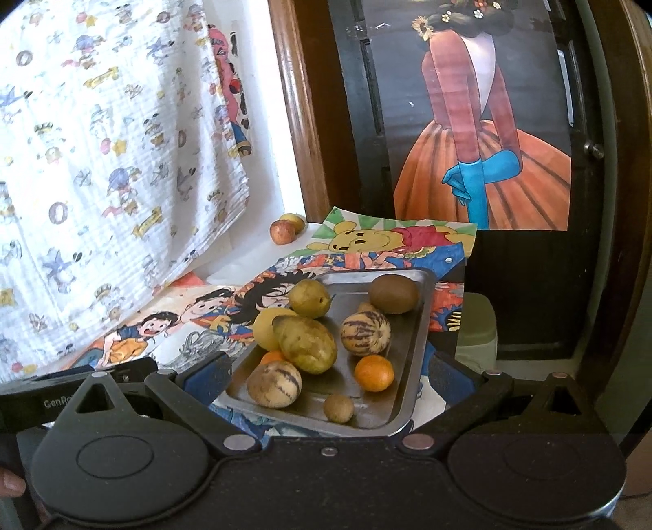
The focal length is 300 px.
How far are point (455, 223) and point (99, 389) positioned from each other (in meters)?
0.717

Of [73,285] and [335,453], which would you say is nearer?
[335,453]

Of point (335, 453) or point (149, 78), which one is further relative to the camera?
point (149, 78)

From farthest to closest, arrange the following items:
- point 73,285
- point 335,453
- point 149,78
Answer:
point 149,78, point 73,285, point 335,453

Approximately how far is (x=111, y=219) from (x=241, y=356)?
31.9 centimetres

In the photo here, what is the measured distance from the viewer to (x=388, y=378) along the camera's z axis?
0.878 ft

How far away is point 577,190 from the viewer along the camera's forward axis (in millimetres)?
693

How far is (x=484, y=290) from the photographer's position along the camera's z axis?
96.5 centimetres

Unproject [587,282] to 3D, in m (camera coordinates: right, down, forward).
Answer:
(0.922, 0.005, 0.800)

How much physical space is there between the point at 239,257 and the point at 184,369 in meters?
0.393

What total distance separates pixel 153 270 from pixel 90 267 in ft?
0.417

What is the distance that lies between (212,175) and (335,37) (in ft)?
2.048

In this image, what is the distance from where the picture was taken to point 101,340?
16.48 inches

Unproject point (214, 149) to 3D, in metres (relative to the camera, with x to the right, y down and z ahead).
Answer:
(-0.242, -0.279, 0.574)

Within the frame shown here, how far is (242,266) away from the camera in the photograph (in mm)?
657

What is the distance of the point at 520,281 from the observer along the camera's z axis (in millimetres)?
901

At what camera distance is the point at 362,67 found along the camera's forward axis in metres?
0.760

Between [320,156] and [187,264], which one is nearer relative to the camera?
[187,264]

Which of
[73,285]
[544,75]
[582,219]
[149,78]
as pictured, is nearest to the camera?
[73,285]

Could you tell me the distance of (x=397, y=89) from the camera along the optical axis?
0.763 m

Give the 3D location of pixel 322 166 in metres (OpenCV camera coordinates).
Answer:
(-0.018, -0.293, 0.747)

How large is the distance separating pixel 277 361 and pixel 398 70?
87.0cm

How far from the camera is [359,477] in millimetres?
46
